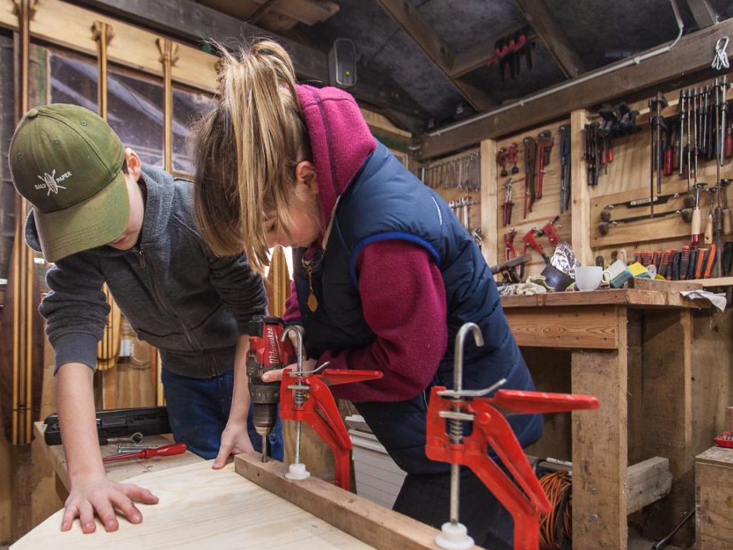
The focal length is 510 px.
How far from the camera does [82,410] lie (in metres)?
0.98

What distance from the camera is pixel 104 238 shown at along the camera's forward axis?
0.96m

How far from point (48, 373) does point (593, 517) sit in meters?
2.29

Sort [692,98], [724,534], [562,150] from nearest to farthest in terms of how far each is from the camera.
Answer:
1. [724,534]
2. [692,98]
3. [562,150]

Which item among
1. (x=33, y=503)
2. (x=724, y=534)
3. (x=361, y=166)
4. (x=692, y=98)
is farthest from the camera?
(x=692, y=98)

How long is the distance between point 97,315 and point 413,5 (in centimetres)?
272

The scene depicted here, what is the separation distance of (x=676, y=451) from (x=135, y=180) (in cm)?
235

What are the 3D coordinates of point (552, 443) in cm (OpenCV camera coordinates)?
(89, 82, 255)

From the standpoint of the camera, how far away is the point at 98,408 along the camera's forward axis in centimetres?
232

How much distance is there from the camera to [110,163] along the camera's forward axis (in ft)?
3.24

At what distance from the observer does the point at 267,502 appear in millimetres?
907

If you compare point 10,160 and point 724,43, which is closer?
point 10,160

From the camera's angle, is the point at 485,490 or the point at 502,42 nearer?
the point at 485,490

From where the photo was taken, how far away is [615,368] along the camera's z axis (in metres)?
1.75

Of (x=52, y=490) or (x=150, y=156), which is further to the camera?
(x=150, y=156)

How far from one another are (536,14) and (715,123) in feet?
3.29

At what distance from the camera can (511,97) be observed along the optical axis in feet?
11.3

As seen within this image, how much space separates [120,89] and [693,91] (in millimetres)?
2823

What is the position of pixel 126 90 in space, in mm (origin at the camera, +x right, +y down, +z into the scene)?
(-1286, -984, 2642)

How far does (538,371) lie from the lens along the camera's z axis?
8.56ft

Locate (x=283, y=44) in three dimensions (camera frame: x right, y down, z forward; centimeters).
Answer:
(-50, -137, 305)

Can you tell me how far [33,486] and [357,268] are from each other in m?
2.20

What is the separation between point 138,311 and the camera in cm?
129
